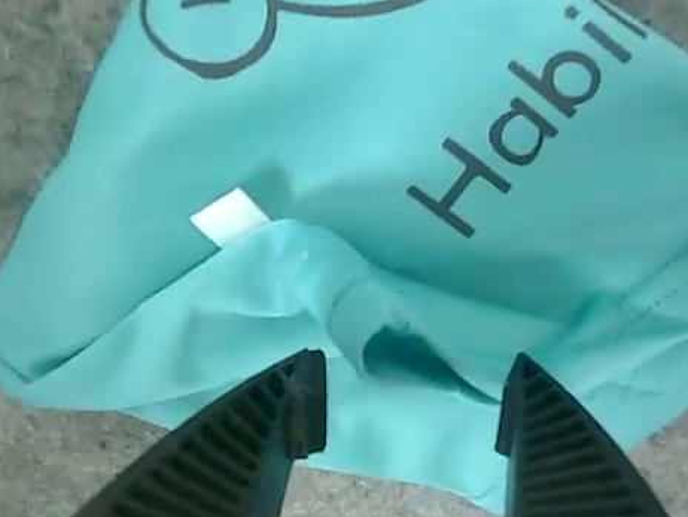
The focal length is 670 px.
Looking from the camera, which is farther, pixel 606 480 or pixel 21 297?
pixel 21 297

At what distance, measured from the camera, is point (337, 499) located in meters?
0.22

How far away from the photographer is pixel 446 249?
16.1 centimetres

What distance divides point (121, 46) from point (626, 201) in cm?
11.7

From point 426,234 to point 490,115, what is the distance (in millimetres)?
31

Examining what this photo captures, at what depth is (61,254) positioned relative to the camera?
158 millimetres

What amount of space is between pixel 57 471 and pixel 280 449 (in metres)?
0.14

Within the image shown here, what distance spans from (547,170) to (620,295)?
0.115 feet

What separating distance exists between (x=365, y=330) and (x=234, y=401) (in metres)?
0.03

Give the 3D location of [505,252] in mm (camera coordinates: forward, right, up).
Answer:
(159, 39, 1)

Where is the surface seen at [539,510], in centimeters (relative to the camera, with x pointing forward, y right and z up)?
(8.9, 2.6, -3.4)

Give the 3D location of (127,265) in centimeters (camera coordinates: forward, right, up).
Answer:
(15.7, -5.0, -0.2)

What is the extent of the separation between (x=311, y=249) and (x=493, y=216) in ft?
0.15

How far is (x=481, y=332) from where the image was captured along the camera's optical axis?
0.495 ft

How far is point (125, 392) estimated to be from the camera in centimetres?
16.3

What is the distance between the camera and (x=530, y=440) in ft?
0.34

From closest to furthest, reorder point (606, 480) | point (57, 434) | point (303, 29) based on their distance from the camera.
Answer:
1. point (606, 480)
2. point (303, 29)
3. point (57, 434)

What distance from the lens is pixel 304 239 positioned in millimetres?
150

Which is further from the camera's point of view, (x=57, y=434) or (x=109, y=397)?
(x=57, y=434)

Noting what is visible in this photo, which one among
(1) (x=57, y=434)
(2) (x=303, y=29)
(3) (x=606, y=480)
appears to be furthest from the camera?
(1) (x=57, y=434)

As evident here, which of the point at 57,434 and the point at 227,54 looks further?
the point at 57,434

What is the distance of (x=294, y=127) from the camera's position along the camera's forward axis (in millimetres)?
151

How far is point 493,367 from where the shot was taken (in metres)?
0.15
